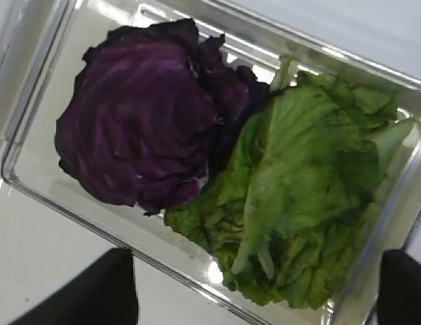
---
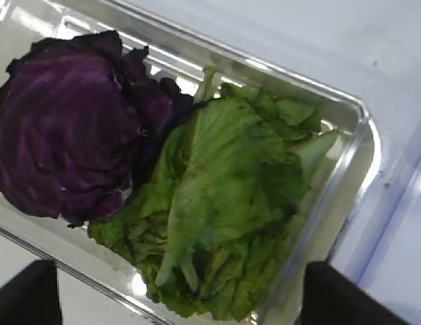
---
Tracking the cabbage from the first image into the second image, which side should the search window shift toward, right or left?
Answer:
left
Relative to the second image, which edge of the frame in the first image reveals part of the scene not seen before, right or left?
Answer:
left
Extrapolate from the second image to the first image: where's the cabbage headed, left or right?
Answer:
right
